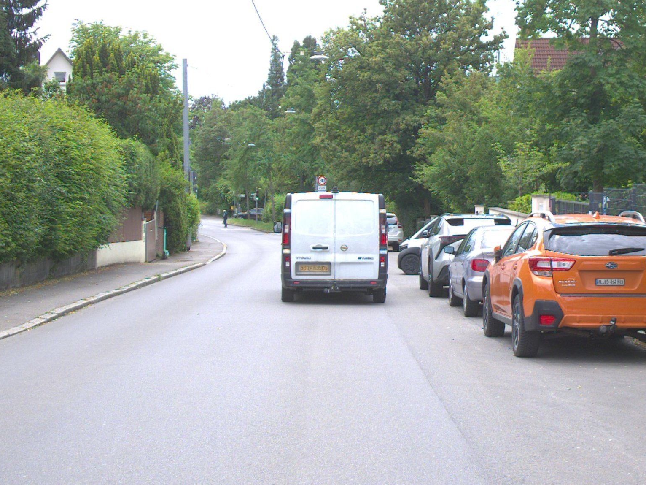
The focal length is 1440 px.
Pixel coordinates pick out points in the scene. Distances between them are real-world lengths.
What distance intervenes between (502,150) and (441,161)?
548 inches

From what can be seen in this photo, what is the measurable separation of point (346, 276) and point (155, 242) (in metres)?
23.2

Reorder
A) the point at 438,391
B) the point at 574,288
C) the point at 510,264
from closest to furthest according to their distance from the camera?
the point at 438,391 < the point at 574,288 < the point at 510,264

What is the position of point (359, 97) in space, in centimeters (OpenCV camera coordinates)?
(194, -763, 7639)

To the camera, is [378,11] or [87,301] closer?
[87,301]

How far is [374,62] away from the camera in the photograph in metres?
74.1

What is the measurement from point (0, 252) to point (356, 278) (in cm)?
589

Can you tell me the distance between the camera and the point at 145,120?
4361cm

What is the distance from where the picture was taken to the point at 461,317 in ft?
71.6

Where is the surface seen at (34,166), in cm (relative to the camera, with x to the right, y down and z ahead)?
(-505, -132, 2542)

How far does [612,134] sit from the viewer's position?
1530 inches

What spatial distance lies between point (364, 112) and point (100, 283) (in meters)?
45.1

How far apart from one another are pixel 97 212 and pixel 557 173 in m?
22.6

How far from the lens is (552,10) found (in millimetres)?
43562

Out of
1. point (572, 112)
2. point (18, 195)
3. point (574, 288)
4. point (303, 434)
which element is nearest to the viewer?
point (303, 434)

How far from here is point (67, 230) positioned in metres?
29.1

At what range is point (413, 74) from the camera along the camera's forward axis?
72533mm

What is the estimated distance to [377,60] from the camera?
73.5m

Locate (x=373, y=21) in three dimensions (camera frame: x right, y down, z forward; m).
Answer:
(2.71, -11.83, 77.81)

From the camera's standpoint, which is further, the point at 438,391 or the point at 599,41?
the point at 599,41

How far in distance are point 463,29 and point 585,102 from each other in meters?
35.1

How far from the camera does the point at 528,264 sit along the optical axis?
16.2m

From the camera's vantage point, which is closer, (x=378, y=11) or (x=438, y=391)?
(x=438, y=391)
